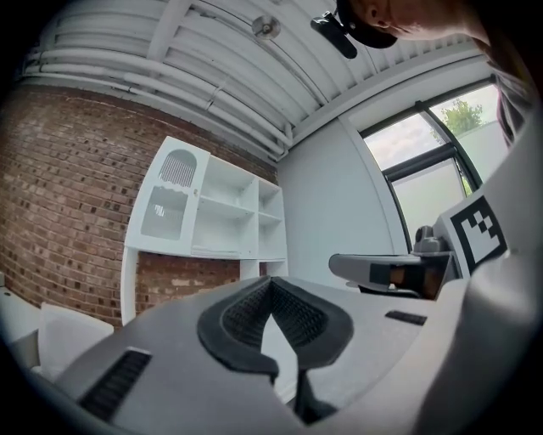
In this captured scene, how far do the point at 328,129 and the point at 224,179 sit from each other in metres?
1.37

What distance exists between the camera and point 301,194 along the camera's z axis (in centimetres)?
144.0

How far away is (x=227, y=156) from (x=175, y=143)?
720 mm

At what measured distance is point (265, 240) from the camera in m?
1.19

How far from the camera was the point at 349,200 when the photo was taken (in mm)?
1024

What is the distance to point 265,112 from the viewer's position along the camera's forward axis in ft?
4.49

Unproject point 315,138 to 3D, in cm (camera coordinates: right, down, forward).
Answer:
(57.3, -99.8, 146.1)

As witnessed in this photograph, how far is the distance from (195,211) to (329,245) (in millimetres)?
1062

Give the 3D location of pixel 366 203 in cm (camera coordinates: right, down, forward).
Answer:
(78.6, -10.1, 91.7)

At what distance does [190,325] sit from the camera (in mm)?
40

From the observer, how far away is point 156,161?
0.52 m

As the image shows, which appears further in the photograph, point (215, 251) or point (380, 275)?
point (215, 251)

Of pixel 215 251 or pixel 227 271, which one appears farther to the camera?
pixel 227 271

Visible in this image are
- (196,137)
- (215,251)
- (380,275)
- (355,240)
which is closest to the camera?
(380,275)

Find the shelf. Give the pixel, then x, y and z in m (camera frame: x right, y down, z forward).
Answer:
(212, 216), at (-0.441, 0.004, 0.931)

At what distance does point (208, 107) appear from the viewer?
91.6cm

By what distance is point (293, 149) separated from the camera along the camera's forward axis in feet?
5.59

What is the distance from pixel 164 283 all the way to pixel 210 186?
77.8 centimetres
